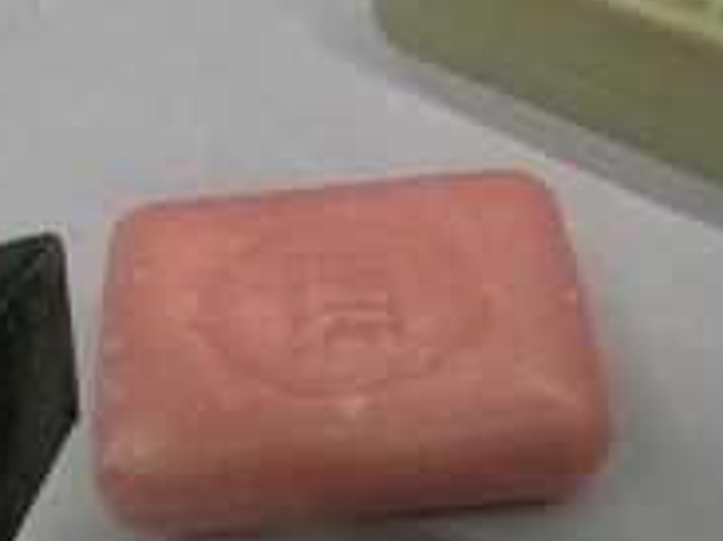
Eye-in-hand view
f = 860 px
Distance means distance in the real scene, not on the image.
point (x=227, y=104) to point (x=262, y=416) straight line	9.6 centimetres
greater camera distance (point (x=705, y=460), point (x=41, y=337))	point (x=705, y=460)
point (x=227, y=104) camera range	19.6 centimetres
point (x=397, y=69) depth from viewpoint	20.1 centimetres
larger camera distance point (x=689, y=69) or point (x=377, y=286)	point (x=689, y=69)
